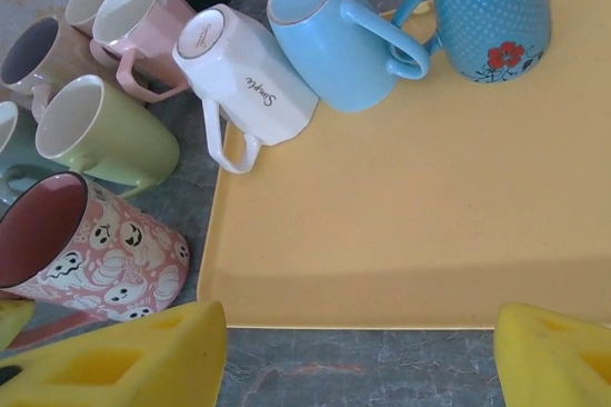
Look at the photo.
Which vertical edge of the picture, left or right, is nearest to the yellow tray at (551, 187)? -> Right
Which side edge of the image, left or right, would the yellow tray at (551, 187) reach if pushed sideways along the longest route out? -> Left
